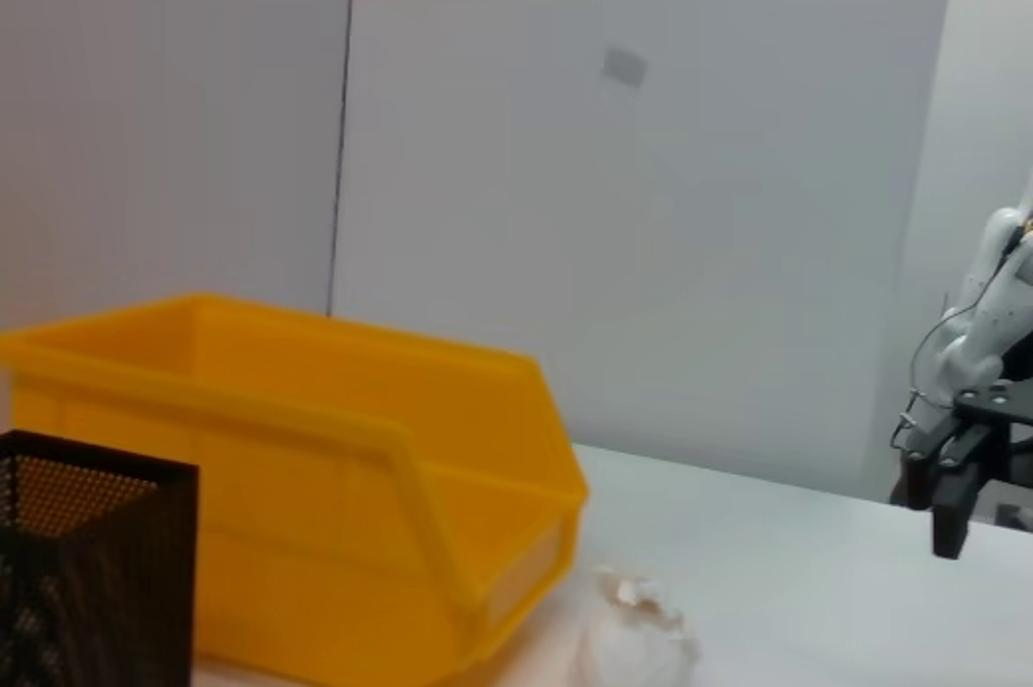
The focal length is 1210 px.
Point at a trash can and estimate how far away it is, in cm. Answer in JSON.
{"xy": [300, 495], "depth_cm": 45.2}
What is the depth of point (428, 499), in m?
0.430
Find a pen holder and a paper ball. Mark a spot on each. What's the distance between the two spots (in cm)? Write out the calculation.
Pen holder: pixel (90, 632), depth ~ 35.6 cm
Paper ball: pixel (632, 648), depth ~ 49.7 cm
Gap in the image plane ~ 16.4 cm
Depth gap = 49.7 - 35.6 = 14.1 cm
Total distance = sqrt(gap in the image plane**2 + depth gap**2) = sqrt(16.4**2 + 14.1**2) = 21.6 cm
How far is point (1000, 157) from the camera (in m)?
2.492
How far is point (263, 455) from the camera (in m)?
0.453
